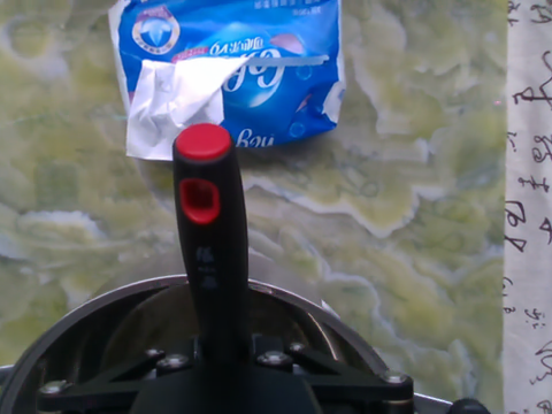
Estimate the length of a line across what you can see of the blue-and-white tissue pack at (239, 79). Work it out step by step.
Real span ≈ 14.5 cm
Endpoints: (119, 79), (344, 79)
Apparent span = 344 - 119 = 225 px
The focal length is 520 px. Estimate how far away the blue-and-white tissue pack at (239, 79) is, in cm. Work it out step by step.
Distance from the camera = focal length × real span / apparent span = 520 × 14.5 / 225 = 33.5 cm
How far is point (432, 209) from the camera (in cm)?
39.0
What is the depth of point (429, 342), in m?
0.41
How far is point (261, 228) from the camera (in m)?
0.39
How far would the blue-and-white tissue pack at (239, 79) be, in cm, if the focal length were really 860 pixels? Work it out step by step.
Distance from the camera = focal length × real span / apparent span = 860 × 14.5 / 225 = 55.4 cm
